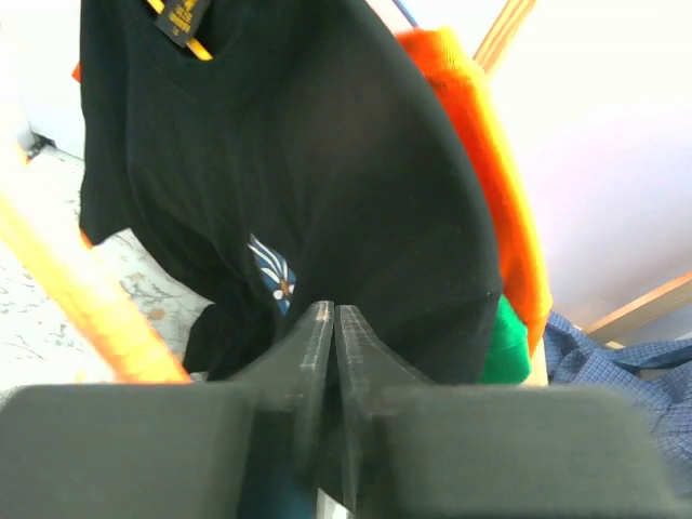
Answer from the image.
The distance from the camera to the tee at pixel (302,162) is 21.8 centimetres.
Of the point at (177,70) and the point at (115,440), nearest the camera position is the point at (115,440).
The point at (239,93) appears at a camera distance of 23.5 centimetres.
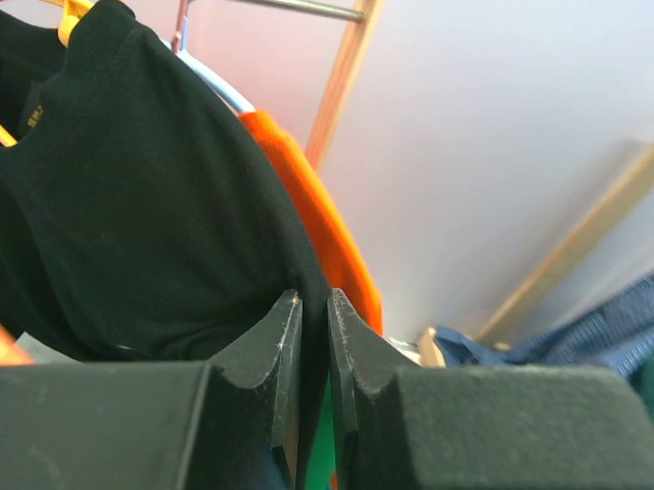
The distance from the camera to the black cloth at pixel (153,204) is 17.1 centimetres.
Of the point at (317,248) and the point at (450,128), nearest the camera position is the point at (317,248).
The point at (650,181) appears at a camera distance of 59.3 centimetres.
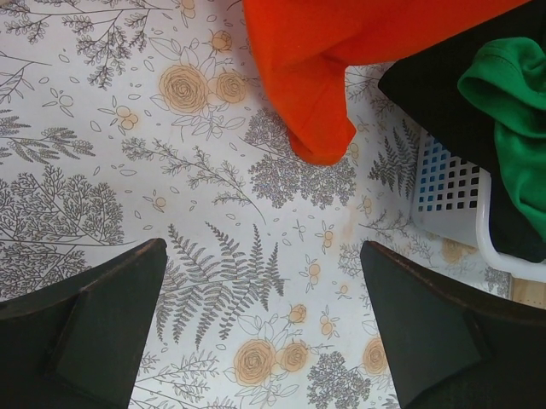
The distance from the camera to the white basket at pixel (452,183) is 32.4 centimetres.
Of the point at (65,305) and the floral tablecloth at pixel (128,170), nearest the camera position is the point at (65,305).
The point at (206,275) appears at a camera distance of 27.3 centimetres.
